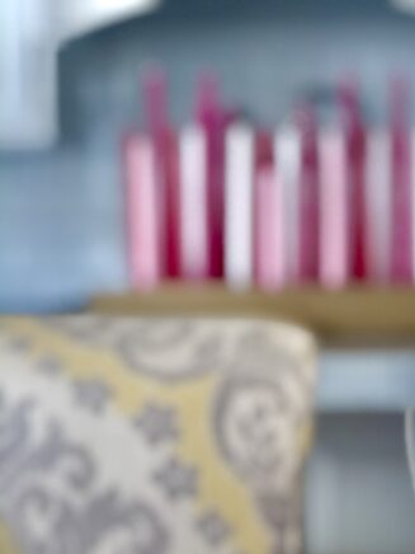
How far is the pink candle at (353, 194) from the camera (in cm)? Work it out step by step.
Edges: (350, 84), (362, 281)
Actual span ≈ 27.8 cm
Span in pixels = √((362 - 350)² + (281 - 84)²) = 197 px
Focal length ≈ 3400 px
Distance from the camera = focal length × actual span / span in pixels = 3400 × 27.8 / 197 = 479.8 cm
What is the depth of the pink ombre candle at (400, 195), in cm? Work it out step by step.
Edges: (401, 81), (400, 284)
Actual span ≈ 28.7 cm
Span in pixels = √((401 - 400)² + (284 - 81)²) = 203 px
Distance from the camera = focal length × actual span / span in pixels = 3400 × 28.7 / 203 = 480.7 cm
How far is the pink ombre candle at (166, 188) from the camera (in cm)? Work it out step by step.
Edges: (155, 72), (174, 279)
Actual span ≈ 29.6 cm
Span in pixels = √((174 - 155)² + (279 - 72)²) = 208 px
Distance from the camera = focal length × actual span / span in pixels = 3400 × 29.6 / 208 = 483.8 cm
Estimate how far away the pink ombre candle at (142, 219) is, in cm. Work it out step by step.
Edges: (140, 132), (145, 287)
Actual span ≈ 21.9 cm
Span in pixels = √((145 - 140)² + (287 - 132)²) = 155 px
Distance from the camera = focal length × actual span / span in pixels = 3400 × 21.9 / 155 = 480.4 cm
